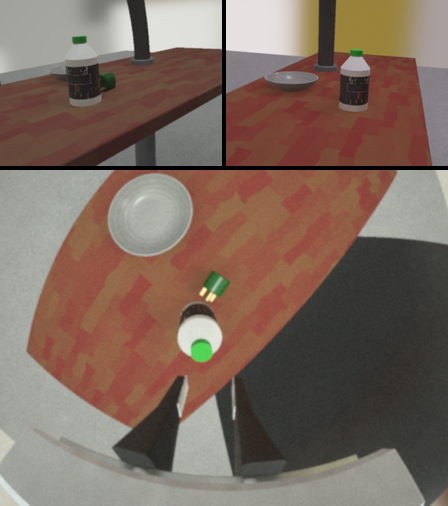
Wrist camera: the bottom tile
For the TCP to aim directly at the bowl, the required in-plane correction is 5 inches to the left and 6 inches up.
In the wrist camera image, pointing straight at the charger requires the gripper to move up.
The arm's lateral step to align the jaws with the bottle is 1 inch to the left.
